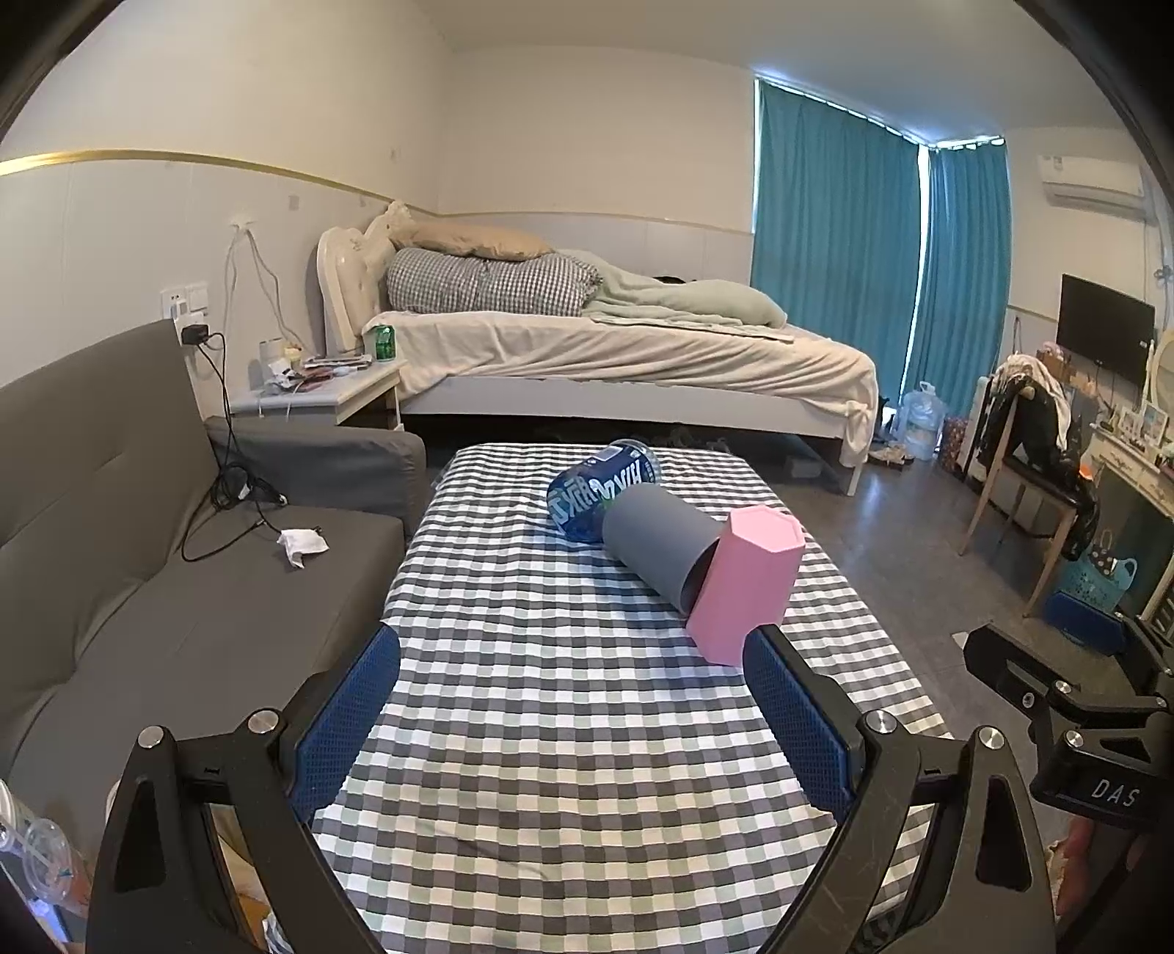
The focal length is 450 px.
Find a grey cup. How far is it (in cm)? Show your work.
Pixel: (657, 547)
Edges: (637, 576), (682, 499)
Size in pixels = sqrt((682 - 637)^2 + (576 - 499)^2) = 89 px
True size: about 6.6 cm
Distance from the camera = focal length * true size / size in pixels = 450 * 6.6 / 89 = 33.4 cm
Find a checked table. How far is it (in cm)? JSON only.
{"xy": [573, 734], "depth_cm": 23.2}
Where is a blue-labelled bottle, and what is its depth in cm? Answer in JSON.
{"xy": [602, 492], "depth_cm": 37.8}
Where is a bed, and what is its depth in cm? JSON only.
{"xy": [624, 353], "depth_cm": 148.1}
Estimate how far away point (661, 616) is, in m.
0.324
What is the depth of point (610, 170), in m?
2.378
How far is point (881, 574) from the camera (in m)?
1.198
